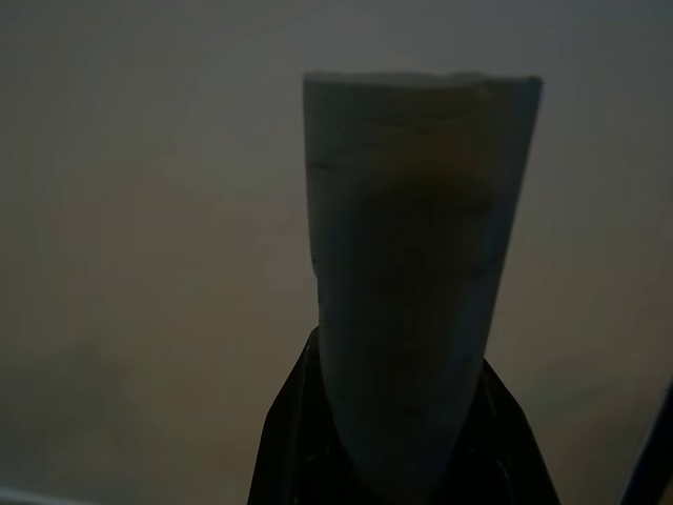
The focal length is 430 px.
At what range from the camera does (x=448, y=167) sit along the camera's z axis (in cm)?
9.0

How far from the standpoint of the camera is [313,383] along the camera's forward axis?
2.80 inches

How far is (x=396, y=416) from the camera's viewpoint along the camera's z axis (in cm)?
6.6

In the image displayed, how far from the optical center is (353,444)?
67mm

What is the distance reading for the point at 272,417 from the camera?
0.075 metres

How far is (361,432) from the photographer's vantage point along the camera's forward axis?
0.067m

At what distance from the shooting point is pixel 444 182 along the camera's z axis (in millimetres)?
88

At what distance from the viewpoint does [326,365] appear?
72 mm
